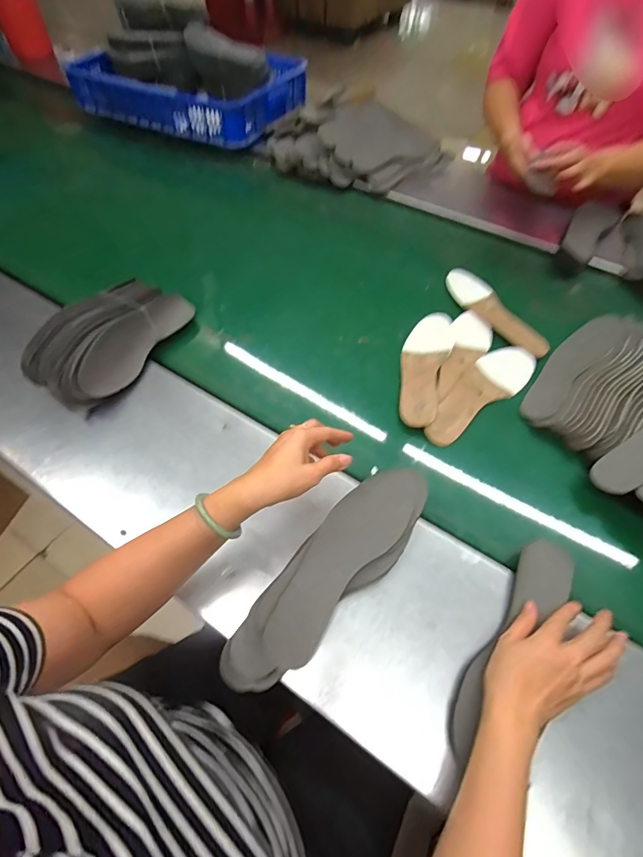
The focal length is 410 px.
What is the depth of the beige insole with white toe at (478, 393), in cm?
67.2
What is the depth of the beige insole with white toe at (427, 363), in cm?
70.2
